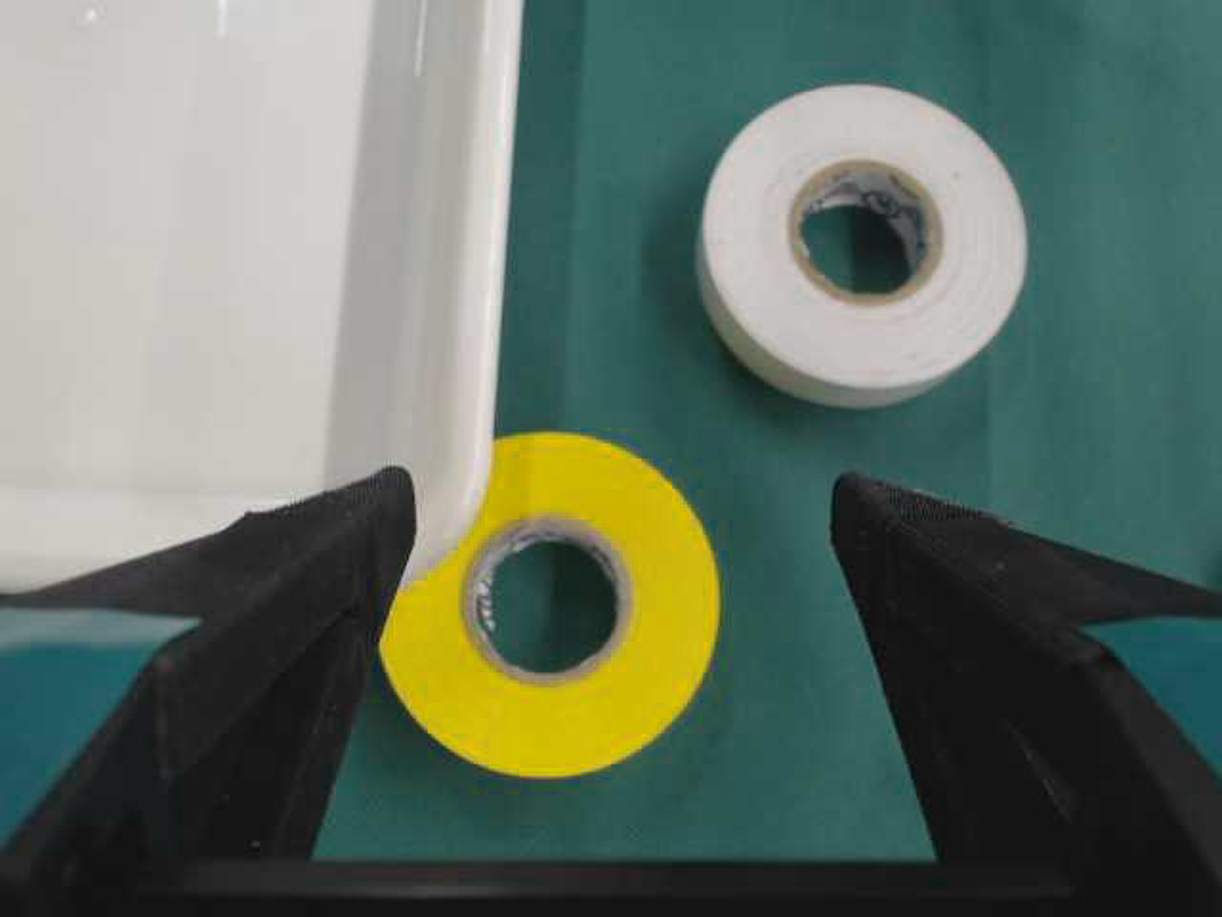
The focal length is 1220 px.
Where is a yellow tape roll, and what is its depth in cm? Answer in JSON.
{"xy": [562, 486], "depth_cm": 26.7}
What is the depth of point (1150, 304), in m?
0.302
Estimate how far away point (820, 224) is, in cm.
30.4
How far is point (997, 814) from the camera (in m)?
0.120
